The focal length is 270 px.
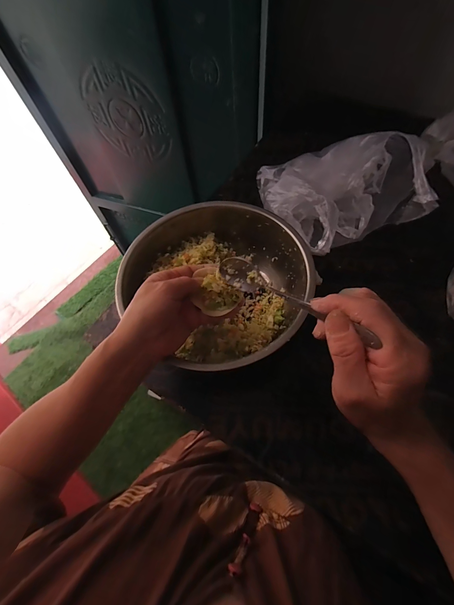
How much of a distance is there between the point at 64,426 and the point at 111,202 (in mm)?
1043

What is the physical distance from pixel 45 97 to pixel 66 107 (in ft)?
0.184

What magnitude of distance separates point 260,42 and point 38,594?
737mm

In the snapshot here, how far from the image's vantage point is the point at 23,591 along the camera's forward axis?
0.520ft

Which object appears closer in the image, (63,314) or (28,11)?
(28,11)

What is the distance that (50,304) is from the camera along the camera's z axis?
141.1 cm

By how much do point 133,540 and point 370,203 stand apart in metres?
0.523

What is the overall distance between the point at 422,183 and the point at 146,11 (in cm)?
57.3

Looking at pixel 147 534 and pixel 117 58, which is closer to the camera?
pixel 147 534

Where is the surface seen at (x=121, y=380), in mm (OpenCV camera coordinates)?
(-106, 78, 276)

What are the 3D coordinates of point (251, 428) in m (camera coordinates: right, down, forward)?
(0.031, 0.158, 0.343)

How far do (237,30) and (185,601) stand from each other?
73.8 centimetres

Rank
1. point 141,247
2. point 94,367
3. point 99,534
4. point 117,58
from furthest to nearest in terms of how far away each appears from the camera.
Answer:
1. point 117,58
2. point 141,247
3. point 94,367
4. point 99,534

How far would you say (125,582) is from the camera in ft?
0.556

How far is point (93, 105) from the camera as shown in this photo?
2.370 ft

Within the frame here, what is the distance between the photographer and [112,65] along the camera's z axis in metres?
0.611

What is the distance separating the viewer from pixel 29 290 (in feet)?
5.284

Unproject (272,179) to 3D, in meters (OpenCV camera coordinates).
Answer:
(0.076, -0.204, 0.454)

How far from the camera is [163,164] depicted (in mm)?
809

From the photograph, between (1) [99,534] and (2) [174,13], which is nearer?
(1) [99,534]

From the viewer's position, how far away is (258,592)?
18.2 cm

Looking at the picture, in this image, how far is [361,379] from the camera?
18.9cm

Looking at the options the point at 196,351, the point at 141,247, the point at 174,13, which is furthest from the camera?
the point at 174,13
